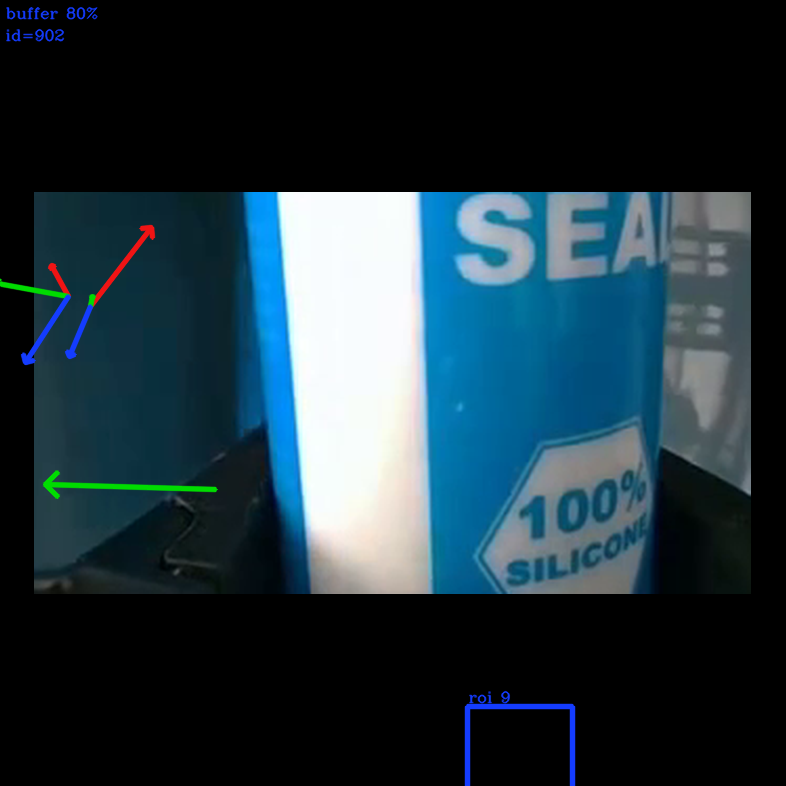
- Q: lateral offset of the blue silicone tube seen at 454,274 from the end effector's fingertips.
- It comes to 0.7 cm to the left.
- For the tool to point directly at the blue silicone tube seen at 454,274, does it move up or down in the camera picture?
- Should be up.
